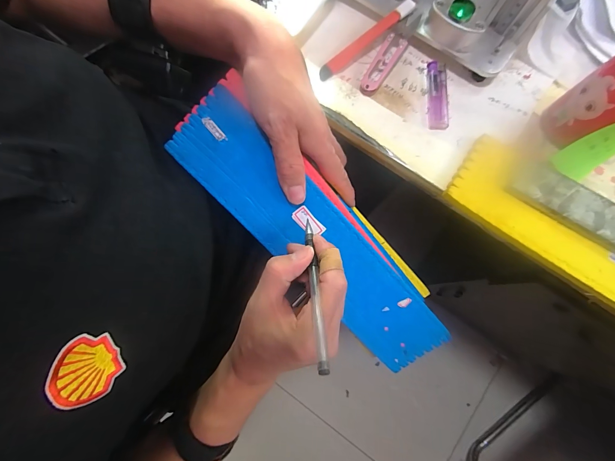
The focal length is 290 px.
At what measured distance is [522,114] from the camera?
0.30m

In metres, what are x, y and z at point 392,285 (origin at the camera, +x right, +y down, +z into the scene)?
(0.088, 0.058, 0.297)

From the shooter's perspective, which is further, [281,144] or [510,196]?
[510,196]

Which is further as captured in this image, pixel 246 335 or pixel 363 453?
pixel 363 453

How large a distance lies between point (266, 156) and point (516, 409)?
3.205ft

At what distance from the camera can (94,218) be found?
18.1 cm

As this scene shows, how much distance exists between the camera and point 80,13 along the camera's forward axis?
0.831 feet

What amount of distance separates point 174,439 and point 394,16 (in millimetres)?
475

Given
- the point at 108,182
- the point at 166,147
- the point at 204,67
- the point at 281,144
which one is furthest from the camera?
the point at 204,67

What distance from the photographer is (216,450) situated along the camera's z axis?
0.879 ft

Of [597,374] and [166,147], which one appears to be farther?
[597,374]

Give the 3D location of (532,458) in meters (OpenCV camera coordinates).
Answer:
(0.642, 0.652, 0.819)

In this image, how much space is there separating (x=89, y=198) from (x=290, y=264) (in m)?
0.14

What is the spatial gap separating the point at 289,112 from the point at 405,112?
0.14 m

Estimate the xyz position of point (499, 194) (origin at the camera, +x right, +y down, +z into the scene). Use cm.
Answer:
(18.2, -3.4, 27.2)

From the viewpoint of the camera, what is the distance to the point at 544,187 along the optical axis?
0.27 meters

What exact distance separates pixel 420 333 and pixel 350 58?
313 millimetres

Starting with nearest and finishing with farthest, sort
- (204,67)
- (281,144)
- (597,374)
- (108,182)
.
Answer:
(108,182), (281,144), (204,67), (597,374)

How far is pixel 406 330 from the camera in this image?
310mm

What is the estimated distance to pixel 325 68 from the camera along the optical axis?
1.039 feet

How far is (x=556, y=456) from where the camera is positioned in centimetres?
80.9

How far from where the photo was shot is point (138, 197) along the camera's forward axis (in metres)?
0.22

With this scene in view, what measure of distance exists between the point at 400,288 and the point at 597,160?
8.85 inches
